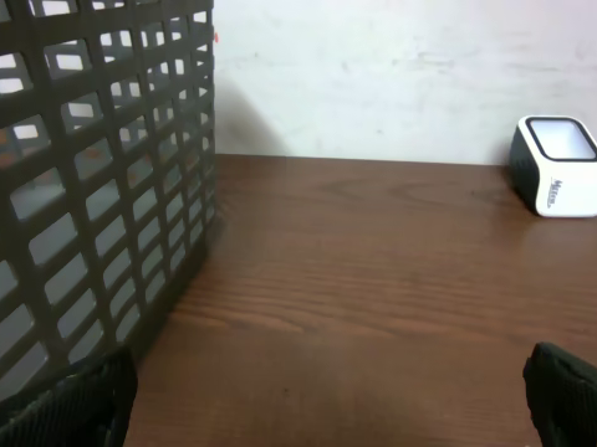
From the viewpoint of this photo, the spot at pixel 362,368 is 29.0 centimetres away.
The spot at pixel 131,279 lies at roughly 26.7 centimetres from the camera.
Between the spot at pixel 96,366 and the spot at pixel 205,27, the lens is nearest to the spot at pixel 96,366.
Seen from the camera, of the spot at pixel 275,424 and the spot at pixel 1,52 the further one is the spot at pixel 275,424.
